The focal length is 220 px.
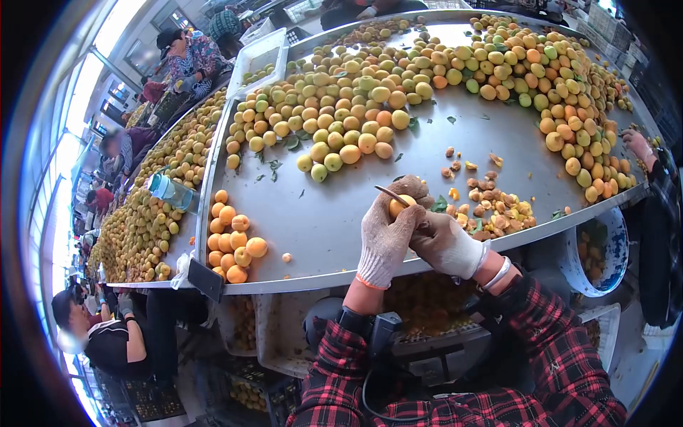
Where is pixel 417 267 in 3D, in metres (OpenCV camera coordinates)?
(0.104, 0.091, 0.389)

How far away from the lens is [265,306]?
2.651ft

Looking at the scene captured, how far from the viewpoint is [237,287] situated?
462mm

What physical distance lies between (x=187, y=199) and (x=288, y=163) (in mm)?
395

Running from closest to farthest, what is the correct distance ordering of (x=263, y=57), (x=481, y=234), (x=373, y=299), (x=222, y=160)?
(x=373, y=299), (x=481, y=234), (x=222, y=160), (x=263, y=57)

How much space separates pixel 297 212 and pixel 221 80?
132.4 cm

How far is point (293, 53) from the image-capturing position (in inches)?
32.12

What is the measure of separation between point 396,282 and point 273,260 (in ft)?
1.304

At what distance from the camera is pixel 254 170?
24.66 inches

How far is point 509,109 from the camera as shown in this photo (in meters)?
0.482

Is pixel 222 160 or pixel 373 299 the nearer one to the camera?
pixel 373 299

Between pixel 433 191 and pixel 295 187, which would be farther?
pixel 295 187

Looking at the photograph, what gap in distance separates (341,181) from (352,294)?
32.0 centimetres

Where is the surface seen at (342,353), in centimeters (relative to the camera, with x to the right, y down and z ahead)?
(-2.7, 19.4, 27.0)

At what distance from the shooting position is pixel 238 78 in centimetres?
76.9

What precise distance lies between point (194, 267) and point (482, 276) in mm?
696

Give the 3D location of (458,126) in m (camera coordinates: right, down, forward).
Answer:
(0.254, -0.240, 0.497)

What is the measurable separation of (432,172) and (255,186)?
0.501 m

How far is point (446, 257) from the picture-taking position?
0.850 ft

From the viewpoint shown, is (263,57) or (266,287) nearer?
(266,287)

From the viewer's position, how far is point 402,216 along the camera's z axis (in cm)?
26.2

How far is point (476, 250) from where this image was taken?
252 millimetres

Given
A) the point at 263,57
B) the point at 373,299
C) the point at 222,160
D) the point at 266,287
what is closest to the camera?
the point at 373,299
